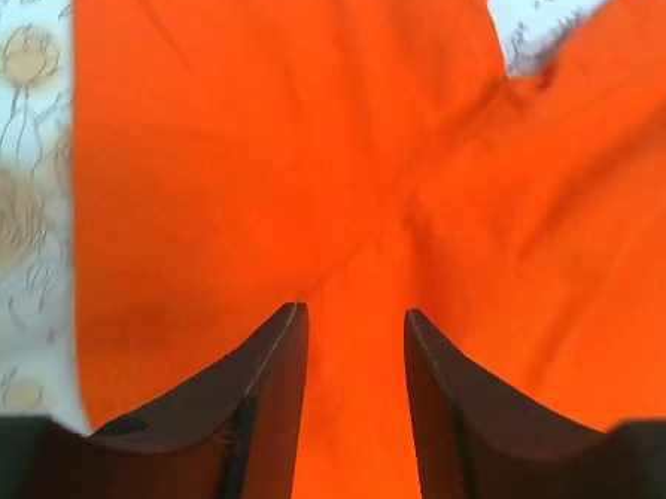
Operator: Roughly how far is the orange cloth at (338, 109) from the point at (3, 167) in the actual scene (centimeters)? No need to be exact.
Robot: 12 centimeters
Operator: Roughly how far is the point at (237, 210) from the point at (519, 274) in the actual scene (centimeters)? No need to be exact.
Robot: 13 centimeters
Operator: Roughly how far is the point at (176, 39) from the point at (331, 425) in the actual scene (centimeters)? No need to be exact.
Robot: 16 centimeters
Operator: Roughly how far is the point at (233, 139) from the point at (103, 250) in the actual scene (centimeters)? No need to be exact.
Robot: 6 centimeters
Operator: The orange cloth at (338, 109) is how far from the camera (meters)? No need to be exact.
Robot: 0.23 meters
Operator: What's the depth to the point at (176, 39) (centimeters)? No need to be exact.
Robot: 21 centimeters
